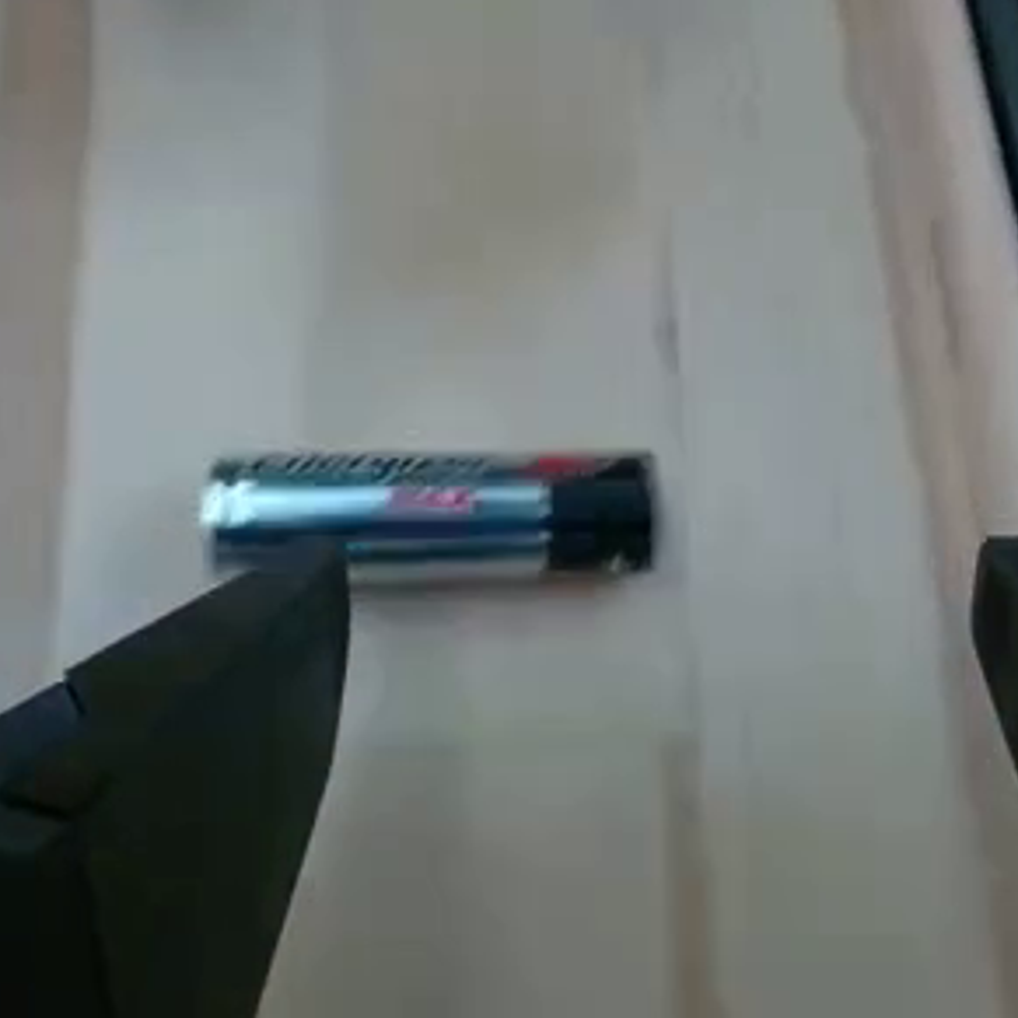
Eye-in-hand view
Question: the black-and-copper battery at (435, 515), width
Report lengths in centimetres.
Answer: 1.4

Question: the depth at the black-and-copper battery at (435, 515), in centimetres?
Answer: 12.5

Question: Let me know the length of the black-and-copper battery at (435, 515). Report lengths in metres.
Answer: 0.049

